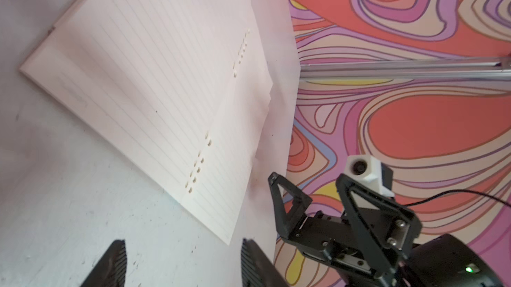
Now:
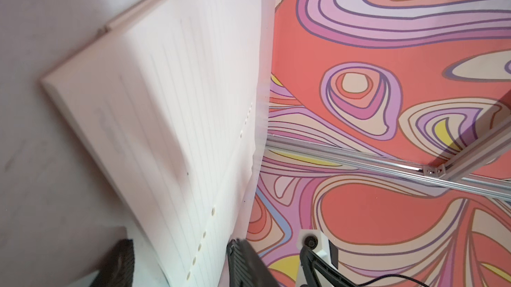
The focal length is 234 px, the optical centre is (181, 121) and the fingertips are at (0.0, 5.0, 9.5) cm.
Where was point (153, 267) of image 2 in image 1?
[150, 181]
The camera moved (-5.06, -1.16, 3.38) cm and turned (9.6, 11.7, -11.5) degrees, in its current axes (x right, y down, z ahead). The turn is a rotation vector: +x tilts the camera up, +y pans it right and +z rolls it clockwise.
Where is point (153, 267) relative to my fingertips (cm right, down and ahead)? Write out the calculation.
Match in image 1: (150, 181)
Lens distortion: small
With the camera's turn undone = (150, 181) rotated by (-9.6, -11.7, 11.5) degrees = (79, 216)
Shift in x = 79 − 153 = -74 px
Pixels from centre = 79 − 181 = -102 px
Depth = (focal length × move right − pixels from centre × move ahead) ÷ shift = (234 × (-5.06) − (-102) × 3.38) ÷ (-74) = (-1184.04 − (-344.76)) ÷ (-74) = -839.28 ÷ (-74) = 11.3 cm
Right of the camera ≈ -1.4 cm
Down from the camera ≈ 6.6 cm
Offset = (right, down, depth) − fingertips = (-1.4, 6.6, 11.3) − (0.0, 5.0, 9.5) = (-1.4, 1.6, 1.8) cm
Is that point where the fingertips would close? no
